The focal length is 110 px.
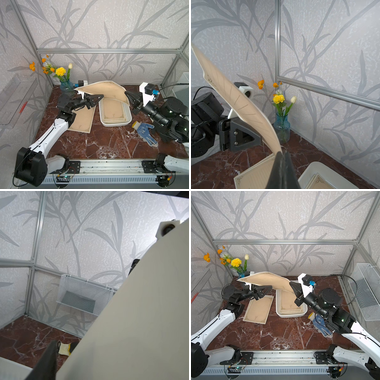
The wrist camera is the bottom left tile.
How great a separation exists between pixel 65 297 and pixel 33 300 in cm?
33.0

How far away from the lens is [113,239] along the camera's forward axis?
73.5 cm

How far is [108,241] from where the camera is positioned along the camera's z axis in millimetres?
737

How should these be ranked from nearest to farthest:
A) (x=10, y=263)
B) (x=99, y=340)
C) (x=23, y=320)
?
(x=99, y=340) < (x=10, y=263) < (x=23, y=320)

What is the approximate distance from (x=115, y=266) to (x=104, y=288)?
0.539 feet

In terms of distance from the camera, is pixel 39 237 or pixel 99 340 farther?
pixel 39 237

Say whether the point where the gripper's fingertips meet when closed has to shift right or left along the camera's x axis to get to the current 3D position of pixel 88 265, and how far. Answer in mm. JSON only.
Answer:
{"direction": "left", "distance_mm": 33}

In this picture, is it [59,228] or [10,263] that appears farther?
[59,228]

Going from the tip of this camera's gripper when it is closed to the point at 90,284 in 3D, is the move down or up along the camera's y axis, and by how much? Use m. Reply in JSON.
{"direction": "up", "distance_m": 0.058}

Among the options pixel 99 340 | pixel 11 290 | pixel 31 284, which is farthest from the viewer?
pixel 31 284

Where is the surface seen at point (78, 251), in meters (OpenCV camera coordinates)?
(-0.123, -0.229, 0.752)

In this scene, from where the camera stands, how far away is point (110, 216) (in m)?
0.714

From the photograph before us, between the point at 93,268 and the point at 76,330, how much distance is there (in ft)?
1.573

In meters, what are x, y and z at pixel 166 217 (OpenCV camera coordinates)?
(0.418, -0.379, 0.708)

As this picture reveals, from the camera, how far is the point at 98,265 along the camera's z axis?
76.3 cm

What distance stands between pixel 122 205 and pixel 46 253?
23.18 inches

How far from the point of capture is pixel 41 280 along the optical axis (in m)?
0.790

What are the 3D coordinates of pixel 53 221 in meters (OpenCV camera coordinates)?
(-0.303, -0.436, 0.725)

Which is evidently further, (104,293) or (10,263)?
(104,293)

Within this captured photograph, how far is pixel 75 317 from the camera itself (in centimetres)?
82.2

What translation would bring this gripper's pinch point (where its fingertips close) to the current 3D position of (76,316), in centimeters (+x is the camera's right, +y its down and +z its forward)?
(-12.9, 17.4, 72.7)

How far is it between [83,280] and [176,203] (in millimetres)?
682

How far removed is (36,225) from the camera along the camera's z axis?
0.700m

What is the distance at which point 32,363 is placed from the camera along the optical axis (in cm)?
45.1

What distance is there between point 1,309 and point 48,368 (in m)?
0.763

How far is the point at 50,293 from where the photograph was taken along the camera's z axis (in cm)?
80.4

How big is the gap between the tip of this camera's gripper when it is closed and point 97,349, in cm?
2.9
